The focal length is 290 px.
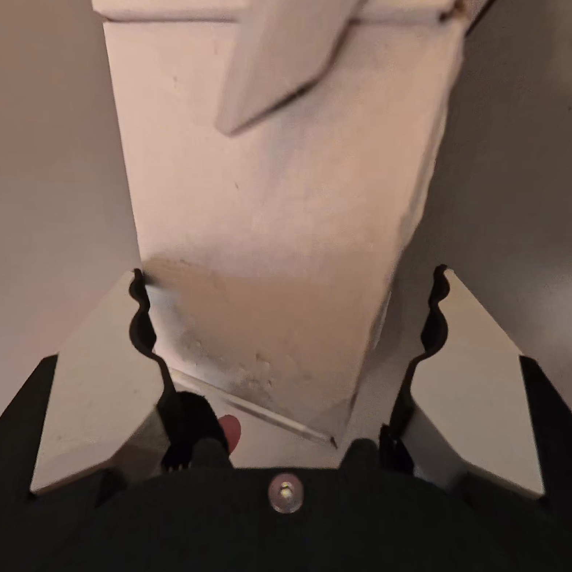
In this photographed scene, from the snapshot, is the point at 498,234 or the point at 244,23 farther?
the point at 498,234

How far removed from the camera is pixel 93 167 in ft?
0.551

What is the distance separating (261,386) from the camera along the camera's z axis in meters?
0.129

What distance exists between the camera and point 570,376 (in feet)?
0.873

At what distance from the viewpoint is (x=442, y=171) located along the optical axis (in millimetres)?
194

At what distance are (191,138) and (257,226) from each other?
34 millimetres

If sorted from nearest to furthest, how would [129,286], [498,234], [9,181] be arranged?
[129,286] → [9,181] → [498,234]

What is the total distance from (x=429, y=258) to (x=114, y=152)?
0.697 feet

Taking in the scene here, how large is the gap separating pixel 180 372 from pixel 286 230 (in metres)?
0.091

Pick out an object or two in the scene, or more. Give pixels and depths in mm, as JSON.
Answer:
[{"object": "white mailer box", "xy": [271, 184], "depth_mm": 90}]

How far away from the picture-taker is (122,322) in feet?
0.302

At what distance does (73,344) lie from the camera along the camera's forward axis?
0.084 m

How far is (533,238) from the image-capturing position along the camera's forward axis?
0.715 feet

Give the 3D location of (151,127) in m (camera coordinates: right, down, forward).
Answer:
(-0.043, -0.051, 0.095)

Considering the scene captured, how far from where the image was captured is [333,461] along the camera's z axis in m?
0.261

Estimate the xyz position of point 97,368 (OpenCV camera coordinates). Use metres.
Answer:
(-0.049, 0.021, 0.076)

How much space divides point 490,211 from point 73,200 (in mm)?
270

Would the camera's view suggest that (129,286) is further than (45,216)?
No
